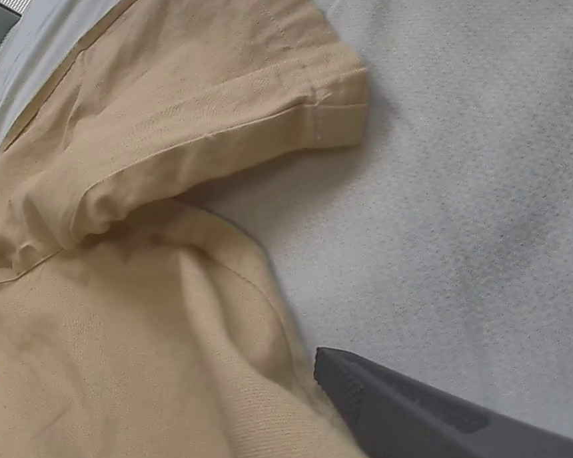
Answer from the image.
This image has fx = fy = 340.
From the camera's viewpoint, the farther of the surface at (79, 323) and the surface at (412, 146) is the surface at (79, 323).
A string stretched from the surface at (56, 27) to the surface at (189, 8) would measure 37.6 centimeters.
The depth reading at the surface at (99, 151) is 12.7 centimeters.
